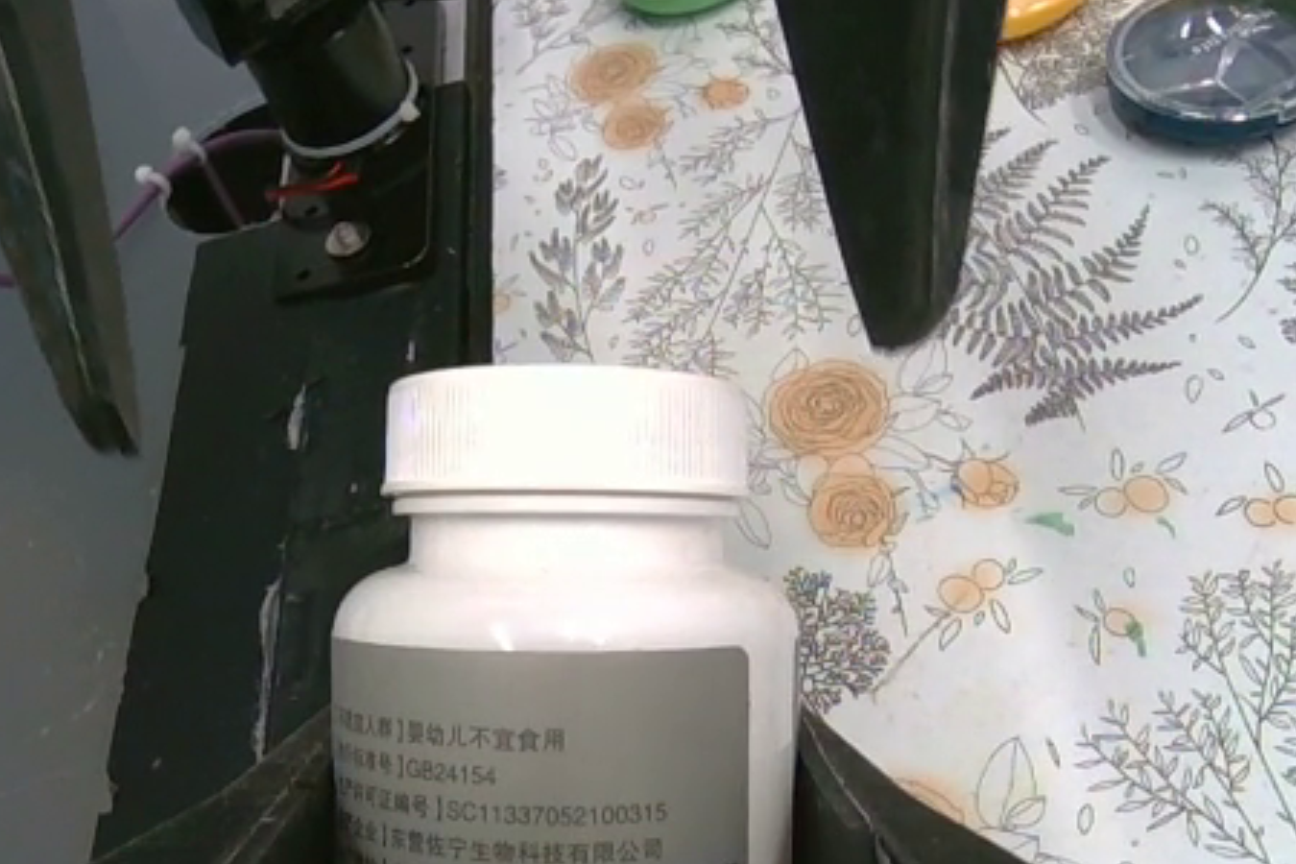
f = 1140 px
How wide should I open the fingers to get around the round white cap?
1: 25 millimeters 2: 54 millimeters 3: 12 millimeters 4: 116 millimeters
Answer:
3
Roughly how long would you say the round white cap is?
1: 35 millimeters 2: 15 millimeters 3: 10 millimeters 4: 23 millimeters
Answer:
1
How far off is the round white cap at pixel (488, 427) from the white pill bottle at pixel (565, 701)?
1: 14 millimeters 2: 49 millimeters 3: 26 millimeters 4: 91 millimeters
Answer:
3
